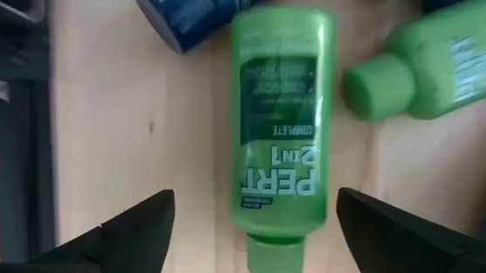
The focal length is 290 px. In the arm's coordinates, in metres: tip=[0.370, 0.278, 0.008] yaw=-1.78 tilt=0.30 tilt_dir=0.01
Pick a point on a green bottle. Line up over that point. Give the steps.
Green bottle: at (282, 35)
Spot straight below the gripper: (264, 205)
Gap right in the picture: about 0.006 m
Gap up in the picture: about 0.059 m
Picture right, in the arm's axes = (cos(yaw), sin(yaw)) = (cos(-1.78), sin(-1.78)) = (-0.208, -0.978)
Picture up, in the arm's axes = (-sin(yaw), cos(yaw)) = (0.978, -0.208)
Move = gap right * picture right + gap up * picture up = 0.006 * (-0.208, -0.978) + 0.059 * (0.978, -0.208) = (0.056, -0.018) m
Target = tip + move = (0.370, 0.278) + (0.056, -0.018) = (0.426, 0.260) m
Length of the move = sqrt(0.056^2 + (-0.018)^2) = 0.059 m
Lined up already (within 0.02 m)? 0.059 >= 0.02, so no
